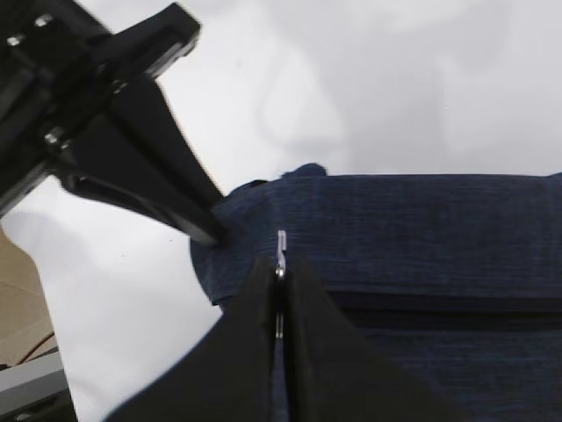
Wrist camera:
Depth reading at pixel (169, 170)?
Answer:
18.7 cm
Check whether pixel (202, 363) lies at a greater depth than pixel (497, 77).
Answer:
no
Quick sanity check: pixel (143, 238) more than 20 cm out from the camera?
Answer:
yes
Tell me how far into the scene pixel (422, 163) sits, measured from the camera.
Answer:
39.2 cm
From this vantage point, how far off is pixel (166, 279)?
Answer:
40.5 cm
